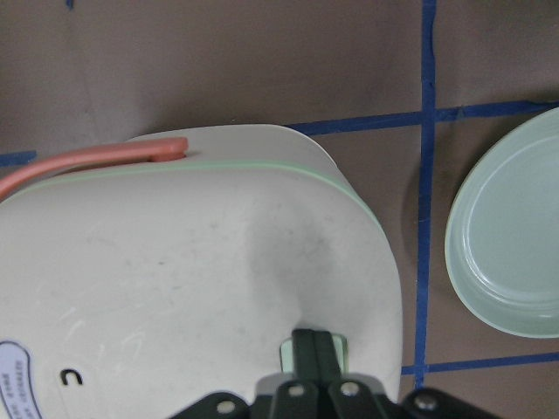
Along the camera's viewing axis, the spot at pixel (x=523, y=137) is 0.30 metres out.
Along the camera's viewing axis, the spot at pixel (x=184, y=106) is 0.30 metres out.
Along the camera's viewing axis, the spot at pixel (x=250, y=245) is 0.14 metres out.
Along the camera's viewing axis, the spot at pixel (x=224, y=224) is 0.14 metres out.
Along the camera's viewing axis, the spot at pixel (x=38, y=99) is 0.30 metres out.
